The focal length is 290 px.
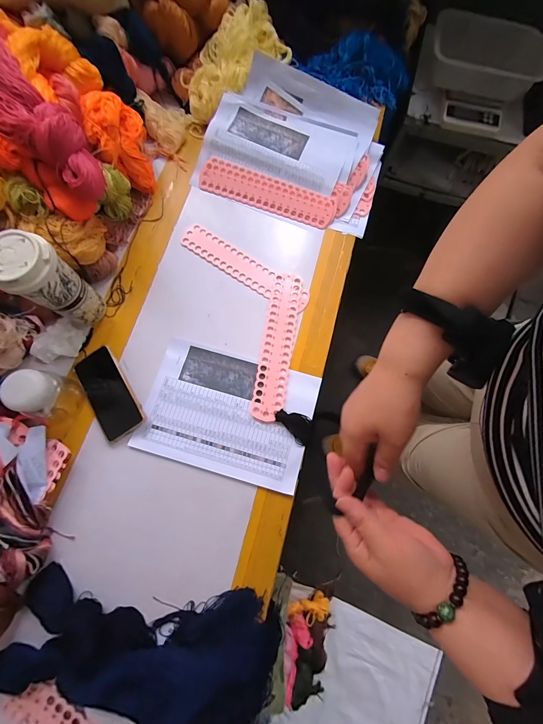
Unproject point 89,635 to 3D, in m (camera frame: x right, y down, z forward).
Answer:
(-0.256, 0.385, 0.414)

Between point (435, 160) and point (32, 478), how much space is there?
138.9cm

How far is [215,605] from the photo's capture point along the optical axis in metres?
0.456

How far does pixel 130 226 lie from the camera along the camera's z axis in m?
0.623

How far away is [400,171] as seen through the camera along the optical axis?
0.995 m

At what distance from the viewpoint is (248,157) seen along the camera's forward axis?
63.7 cm

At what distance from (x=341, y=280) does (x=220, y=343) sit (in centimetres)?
27.9

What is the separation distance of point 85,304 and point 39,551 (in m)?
0.389

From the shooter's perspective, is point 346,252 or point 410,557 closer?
point 410,557

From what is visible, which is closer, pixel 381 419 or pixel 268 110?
pixel 381 419

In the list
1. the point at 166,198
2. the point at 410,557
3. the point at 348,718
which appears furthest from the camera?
the point at 348,718

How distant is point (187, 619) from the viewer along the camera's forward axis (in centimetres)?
44.3

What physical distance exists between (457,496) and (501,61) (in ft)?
4.088

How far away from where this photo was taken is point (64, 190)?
49.6 centimetres

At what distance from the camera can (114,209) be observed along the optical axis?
594 mm

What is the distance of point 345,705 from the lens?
100.1 centimetres

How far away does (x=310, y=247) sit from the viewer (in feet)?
2.048

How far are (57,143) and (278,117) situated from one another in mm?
447

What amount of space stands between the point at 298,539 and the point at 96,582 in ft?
2.577

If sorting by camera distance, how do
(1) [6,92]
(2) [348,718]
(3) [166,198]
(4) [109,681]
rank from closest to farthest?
(4) [109,681] → (1) [6,92] → (3) [166,198] → (2) [348,718]

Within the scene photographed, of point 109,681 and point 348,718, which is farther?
point 348,718

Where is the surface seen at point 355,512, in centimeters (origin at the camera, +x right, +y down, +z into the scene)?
(8.0, 14.4, 28.3)

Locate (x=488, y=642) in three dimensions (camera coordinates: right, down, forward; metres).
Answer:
(0.168, 0.217, 0.228)
